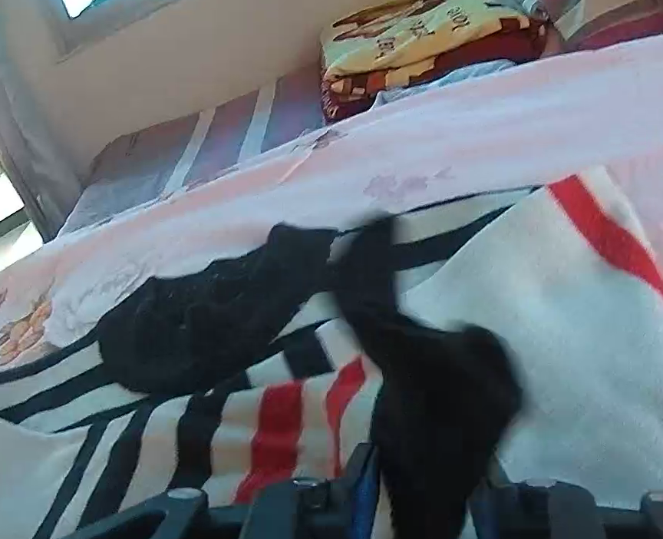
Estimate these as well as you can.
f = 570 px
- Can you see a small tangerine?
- No.
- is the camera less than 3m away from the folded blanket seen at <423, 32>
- Yes.
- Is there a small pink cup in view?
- No.
